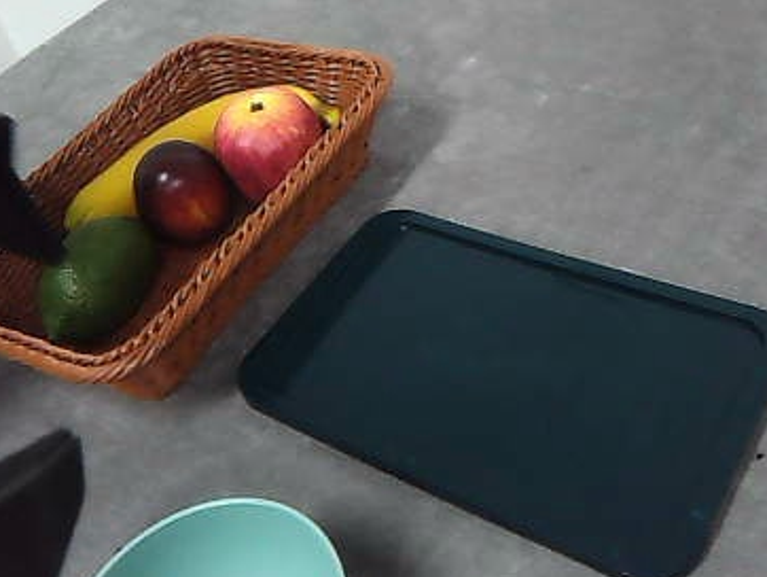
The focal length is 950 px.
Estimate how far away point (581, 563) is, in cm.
42.0
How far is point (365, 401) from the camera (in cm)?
50.6
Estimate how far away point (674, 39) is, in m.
0.70
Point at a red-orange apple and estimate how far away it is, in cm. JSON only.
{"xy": [268, 138], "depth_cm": 59.0}
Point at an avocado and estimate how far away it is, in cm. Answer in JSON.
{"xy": [96, 274], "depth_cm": 55.8}
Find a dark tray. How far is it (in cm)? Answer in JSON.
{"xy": [522, 391], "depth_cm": 48.9}
